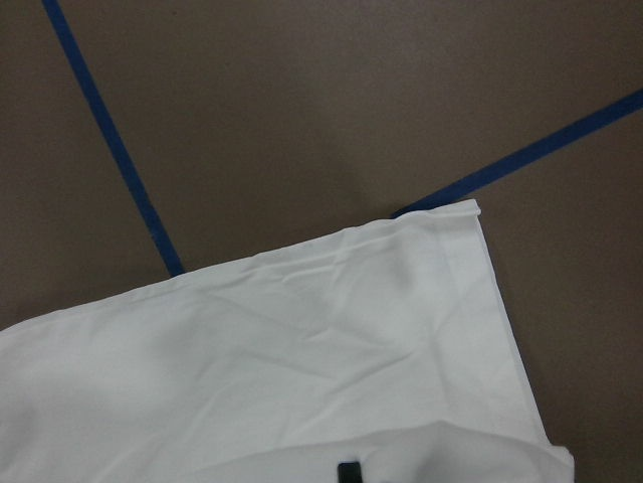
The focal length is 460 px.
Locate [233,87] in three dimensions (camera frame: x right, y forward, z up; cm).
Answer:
(-5.6, 29.4, 9.7)

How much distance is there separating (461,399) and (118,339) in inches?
8.21

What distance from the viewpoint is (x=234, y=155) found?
11.51 inches

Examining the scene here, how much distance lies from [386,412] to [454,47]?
22.0 centimetres

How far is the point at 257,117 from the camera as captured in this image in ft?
0.956

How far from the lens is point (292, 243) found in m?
0.285

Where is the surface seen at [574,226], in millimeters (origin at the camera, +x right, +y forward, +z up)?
(144, 267, 8)

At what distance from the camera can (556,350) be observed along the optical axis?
0.869 ft

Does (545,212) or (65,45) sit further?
(65,45)

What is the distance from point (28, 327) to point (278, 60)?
9.23 inches

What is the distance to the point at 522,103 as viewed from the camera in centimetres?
27.2

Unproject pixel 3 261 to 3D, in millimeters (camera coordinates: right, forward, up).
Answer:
(-214, 310, -14)

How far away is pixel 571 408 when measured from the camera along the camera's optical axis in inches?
10.34

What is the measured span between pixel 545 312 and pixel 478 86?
13.8cm

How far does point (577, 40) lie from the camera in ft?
0.886

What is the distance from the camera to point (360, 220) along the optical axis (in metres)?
0.280

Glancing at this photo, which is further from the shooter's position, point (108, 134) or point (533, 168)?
point (108, 134)

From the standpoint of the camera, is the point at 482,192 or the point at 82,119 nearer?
the point at 482,192

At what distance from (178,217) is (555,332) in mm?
236

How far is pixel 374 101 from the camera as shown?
0.928 feet

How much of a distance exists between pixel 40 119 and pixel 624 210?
36.9cm
